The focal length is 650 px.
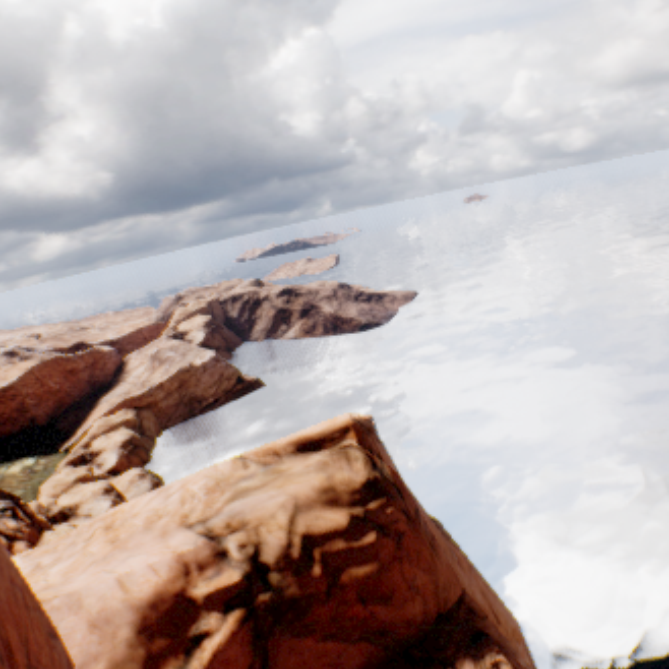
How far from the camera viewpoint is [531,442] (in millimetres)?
62628

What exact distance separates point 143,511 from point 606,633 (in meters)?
29.7

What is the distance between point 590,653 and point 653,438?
26066mm

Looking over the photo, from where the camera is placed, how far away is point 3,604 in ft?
26.9

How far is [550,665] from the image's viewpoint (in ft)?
123

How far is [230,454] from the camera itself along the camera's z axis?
257ft

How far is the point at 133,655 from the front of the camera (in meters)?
15.5

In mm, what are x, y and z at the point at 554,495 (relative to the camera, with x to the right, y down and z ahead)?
(17890, 12758, 53209)

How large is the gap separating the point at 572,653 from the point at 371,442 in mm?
21568

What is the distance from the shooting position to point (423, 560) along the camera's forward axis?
20.6m

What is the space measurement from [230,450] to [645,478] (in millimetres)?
45917

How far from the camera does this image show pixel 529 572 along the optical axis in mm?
45178

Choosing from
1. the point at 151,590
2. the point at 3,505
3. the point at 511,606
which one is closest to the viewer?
the point at 151,590

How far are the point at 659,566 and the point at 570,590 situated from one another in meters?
6.03

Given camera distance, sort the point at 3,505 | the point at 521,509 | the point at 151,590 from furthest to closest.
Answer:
the point at 3,505
the point at 521,509
the point at 151,590

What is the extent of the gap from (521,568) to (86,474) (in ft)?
158

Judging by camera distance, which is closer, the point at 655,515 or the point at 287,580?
the point at 287,580

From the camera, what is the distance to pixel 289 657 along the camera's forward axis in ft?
57.0

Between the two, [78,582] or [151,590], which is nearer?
[151,590]

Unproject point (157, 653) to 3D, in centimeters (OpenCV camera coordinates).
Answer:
(-376, 685, 1563)

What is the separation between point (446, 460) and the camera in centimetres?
6352

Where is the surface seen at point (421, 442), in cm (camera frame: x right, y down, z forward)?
(933, 1089, 6879)

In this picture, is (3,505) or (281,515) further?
(3,505)
